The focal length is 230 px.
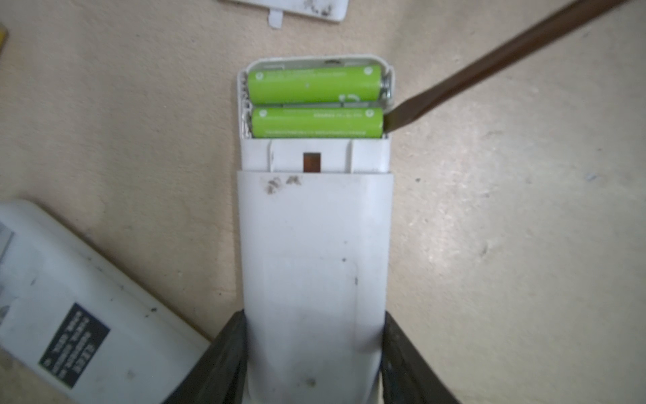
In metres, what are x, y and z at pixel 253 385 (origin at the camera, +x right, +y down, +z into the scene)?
(-0.020, 0.064, 0.081)

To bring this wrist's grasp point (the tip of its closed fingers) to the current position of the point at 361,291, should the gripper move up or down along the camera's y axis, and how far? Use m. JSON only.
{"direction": "up", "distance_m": 0.022}

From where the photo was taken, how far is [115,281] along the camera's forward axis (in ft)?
0.313

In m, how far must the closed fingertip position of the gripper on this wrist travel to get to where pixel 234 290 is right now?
0.034

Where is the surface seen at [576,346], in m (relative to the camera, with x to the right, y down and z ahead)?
(0.106, 0.056, 0.090)

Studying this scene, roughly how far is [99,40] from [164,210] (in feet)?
0.207

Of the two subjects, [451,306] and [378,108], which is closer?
[378,108]

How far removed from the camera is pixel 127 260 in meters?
0.099

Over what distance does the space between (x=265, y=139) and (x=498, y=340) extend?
11.8 cm

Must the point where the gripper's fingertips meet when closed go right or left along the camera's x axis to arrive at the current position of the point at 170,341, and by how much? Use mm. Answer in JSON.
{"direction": "left", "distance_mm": 56}

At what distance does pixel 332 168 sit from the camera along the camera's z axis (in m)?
0.069

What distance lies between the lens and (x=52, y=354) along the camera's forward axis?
88 mm

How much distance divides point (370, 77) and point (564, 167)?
0.076 metres

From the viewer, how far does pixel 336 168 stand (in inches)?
2.72

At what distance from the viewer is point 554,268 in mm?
85

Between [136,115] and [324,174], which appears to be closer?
[324,174]

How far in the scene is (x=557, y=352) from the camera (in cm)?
9.1

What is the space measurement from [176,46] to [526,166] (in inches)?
5.17

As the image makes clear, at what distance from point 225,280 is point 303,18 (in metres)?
0.098

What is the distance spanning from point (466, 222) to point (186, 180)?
109 millimetres

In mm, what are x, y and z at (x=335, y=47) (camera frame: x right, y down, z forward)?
(9, -47, 77)

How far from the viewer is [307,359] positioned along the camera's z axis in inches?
3.00

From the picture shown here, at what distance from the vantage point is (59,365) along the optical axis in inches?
3.49

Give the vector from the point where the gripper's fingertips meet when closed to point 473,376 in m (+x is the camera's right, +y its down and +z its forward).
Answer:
(0.070, 0.021, 0.002)

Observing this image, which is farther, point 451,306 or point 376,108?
point 451,306
